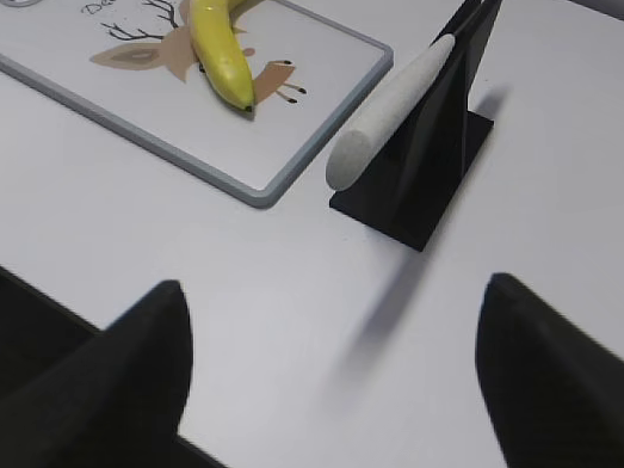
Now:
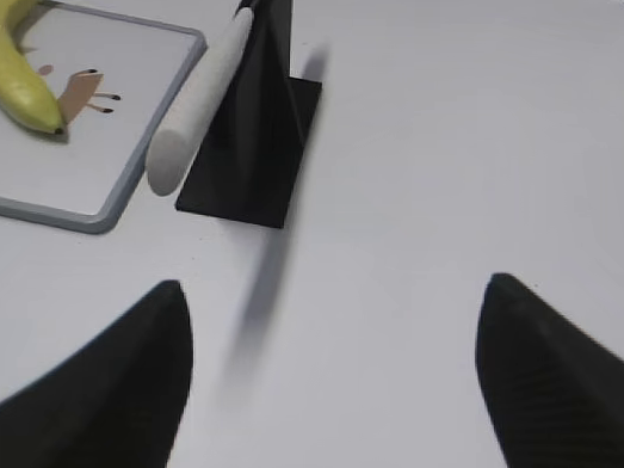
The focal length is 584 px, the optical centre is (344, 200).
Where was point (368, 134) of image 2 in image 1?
[528, 181]
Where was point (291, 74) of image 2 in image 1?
[468, 107]
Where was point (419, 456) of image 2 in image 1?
out of view
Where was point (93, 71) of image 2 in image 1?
[288, 62]
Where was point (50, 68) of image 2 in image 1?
[252, 51]
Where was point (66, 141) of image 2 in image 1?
[251, 119]
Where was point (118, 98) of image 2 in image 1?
[304, 92]
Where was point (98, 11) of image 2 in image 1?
[305, 10]
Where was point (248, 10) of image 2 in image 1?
[451, 36]
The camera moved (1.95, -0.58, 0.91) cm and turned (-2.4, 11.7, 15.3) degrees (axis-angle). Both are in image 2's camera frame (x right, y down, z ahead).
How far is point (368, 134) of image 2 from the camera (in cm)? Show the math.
Same point in image 1: (528, 181)
Lens distortion: small
With the camera's turn undone = (528, 181) rotated by (2.4, -11.7, -15.3) degrees = (391, 127)
Disparity in x = 391 - 368 = 23 px
Pixels from centre = 391 - 344 = 47 px
Depth = (focal length * move right - pixels from centre * move ahead) / disparity = (584 * 1.95 - 47 * 0.91) / 23 = (1138.8 - 42.77) / 23 = 1096.03 / 23 = 47.7 cm
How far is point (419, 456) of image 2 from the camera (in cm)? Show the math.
Same point in image 1: out of view, so can't triangulate
Estimated depth: about 33.5 cm
